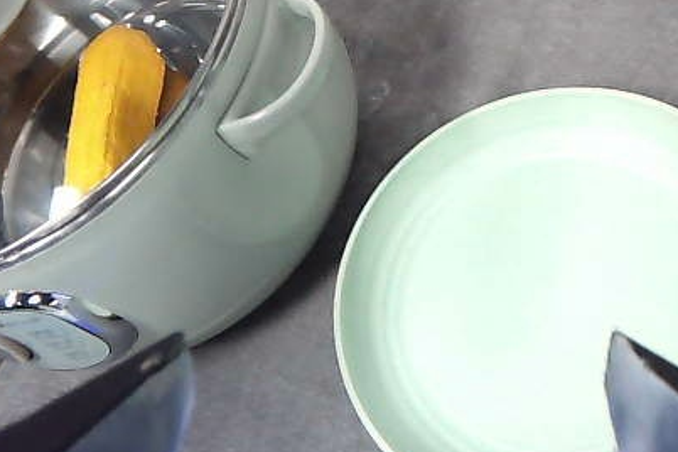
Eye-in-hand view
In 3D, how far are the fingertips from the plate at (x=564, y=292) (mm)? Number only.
232
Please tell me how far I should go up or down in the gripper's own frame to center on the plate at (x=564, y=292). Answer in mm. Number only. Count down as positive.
93
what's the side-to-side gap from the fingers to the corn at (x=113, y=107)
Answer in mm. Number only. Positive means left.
145
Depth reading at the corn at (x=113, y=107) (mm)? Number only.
390
